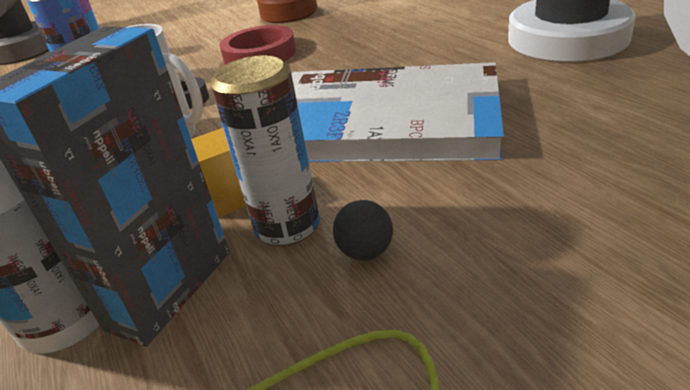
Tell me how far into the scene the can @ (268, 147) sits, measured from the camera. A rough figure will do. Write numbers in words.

Thirty-six centimetres

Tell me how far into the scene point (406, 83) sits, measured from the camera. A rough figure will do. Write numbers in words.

Fifty-six centimetres

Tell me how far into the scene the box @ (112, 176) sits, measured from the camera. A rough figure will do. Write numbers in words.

Thirty centimetres

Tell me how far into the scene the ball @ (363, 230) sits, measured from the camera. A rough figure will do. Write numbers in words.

Thirty-six centimetres

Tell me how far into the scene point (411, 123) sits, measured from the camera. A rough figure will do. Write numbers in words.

Forty-nine centimetres

